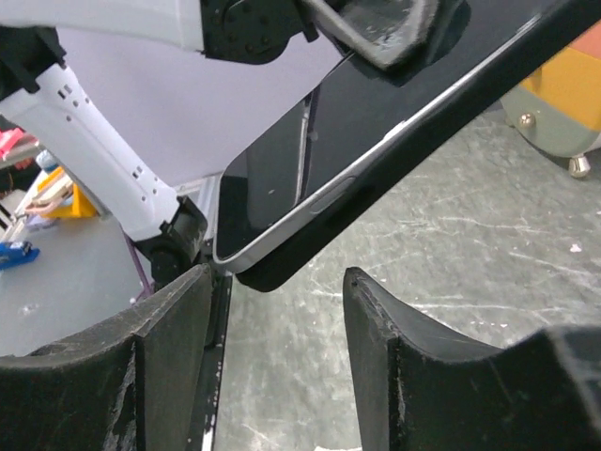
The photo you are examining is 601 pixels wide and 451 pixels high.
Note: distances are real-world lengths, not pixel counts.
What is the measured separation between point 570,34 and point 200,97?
2.189 feet

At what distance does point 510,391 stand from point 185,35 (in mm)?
311

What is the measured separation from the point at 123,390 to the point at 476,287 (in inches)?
18.53

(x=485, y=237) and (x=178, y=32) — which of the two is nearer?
(x=178, y=32)

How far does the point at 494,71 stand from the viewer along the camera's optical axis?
0.107 m

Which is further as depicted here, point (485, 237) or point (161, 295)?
point (485, 237)

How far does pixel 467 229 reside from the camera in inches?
21.16

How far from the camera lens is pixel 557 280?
45.1 centimetres

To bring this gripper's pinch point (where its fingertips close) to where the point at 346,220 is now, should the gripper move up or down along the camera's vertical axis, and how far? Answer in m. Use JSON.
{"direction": "up", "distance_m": 0.020}

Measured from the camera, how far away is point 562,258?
468 mm

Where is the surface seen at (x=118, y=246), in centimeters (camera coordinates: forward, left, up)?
(73.5, 33.2, -3.9)

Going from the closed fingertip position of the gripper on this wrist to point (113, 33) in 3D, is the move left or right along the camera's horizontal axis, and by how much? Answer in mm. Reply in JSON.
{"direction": "left", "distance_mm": 134}

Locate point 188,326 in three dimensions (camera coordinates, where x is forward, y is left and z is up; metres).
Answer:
(0.108, 0.030, -0.027)

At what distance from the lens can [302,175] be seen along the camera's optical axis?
0.137 metres

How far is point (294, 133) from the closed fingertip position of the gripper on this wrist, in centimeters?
5.6

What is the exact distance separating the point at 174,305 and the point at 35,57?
1.230 ft

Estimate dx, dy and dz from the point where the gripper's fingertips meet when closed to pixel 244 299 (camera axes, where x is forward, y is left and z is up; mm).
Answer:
(413, 69, -84)

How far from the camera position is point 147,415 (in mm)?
78

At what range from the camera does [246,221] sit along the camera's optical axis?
146 mm

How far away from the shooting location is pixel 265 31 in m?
0.276

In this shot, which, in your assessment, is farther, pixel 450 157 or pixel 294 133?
pixel 450 157

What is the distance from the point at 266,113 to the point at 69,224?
1.590 ft

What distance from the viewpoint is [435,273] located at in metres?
0.503

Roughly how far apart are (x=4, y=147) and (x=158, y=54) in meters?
0.854

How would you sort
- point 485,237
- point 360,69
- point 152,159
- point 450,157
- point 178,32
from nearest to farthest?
point 360,69
point 178,32
point 485,237
point 450,157
point 152,159

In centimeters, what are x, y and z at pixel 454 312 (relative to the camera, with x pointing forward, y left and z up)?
(45.9, -17.3, -9.8)

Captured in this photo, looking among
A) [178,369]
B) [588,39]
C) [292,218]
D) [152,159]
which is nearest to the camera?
[178,369]
